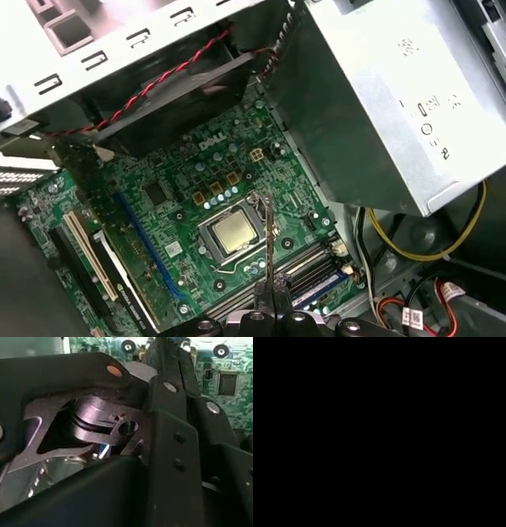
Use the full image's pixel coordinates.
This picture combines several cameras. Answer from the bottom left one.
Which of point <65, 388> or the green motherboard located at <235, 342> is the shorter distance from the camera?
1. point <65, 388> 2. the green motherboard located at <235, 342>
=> 1. point <65, 388>
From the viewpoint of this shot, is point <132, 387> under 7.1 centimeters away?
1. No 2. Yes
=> 1. No
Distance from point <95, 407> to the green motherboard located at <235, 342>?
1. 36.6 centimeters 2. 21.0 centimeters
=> 2. 21.0 centimeters
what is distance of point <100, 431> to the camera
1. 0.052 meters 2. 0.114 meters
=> 2. 0.114 meters
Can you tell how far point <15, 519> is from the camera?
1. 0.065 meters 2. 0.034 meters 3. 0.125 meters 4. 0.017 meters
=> 1. 0.065 meters
